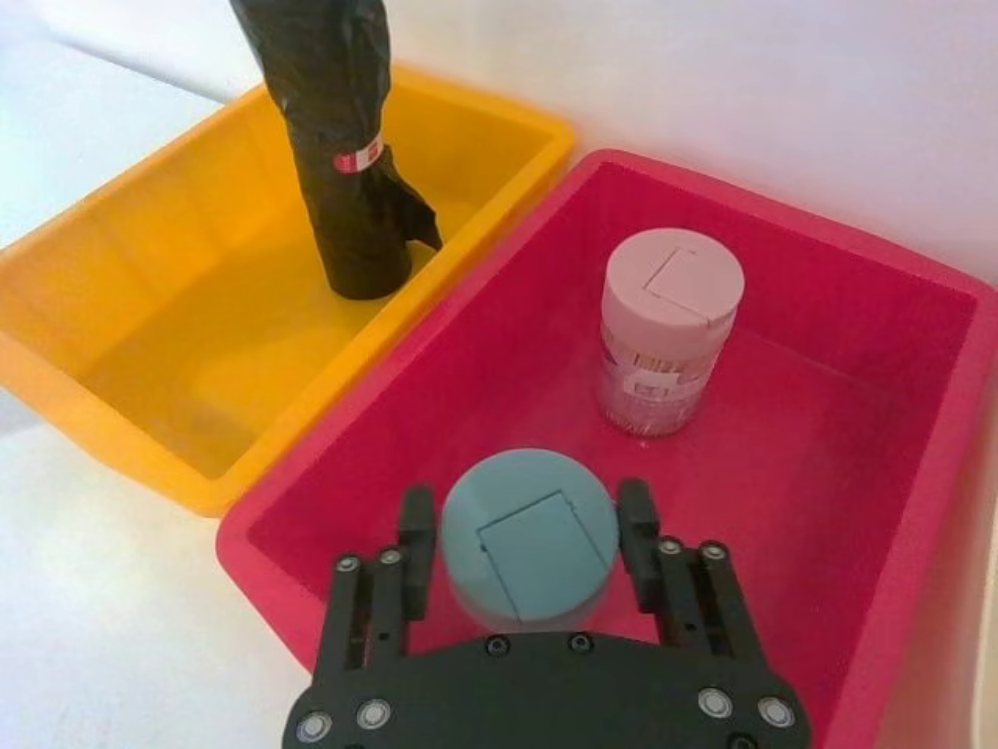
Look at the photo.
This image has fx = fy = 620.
> how wide the pink-lidded jar at 666,328 is?
A: 2 inches
B: 1 inch
C: 4 inches
A
> Based on this photo, what's the distance between the teal-lidded jar at 523,545 and the pink-lidded jar at 666,328?
A: 17 inches
B: 2 inches
C: 4 inches
D: 8 inches
C
> What is the maximum extent of the pink-lidded jar at 666,328? Roughly is fine.
4 inches
> distance from camera to the slimmer black roll?
A: 10 inches
B: 17 inches
A
> How do the teal-lidded jar at 523,545 and the pink-lidded jar at 666,328 compare, which is closer to the camera?
A: the teal-lidded jar
B: the pink-lidded jar
A
